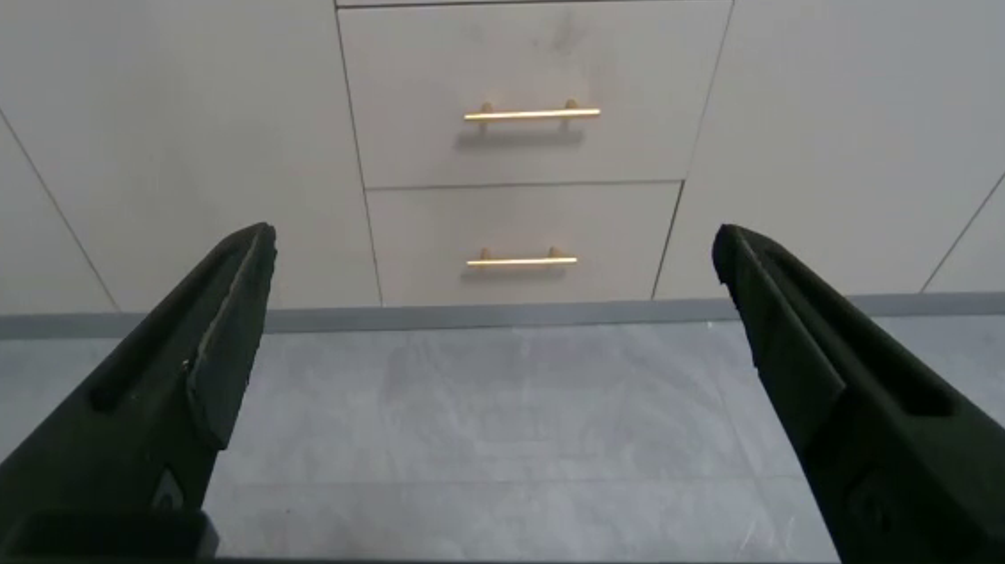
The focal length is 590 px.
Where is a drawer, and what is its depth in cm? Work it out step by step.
Location: (603, 221)
Edge pixels: (375, 249), (663, 240)
Span in pixels = sqrt((663 - 375)^2 + (249 - 240)^2) = 288 px
True span ≈ 39.1 cm
Distance = focal length * true span / span in pixels = 590 * 39.1 / 288 = 80.1 cm
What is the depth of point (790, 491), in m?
0.768
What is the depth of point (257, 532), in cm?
75.3
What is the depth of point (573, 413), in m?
0.854
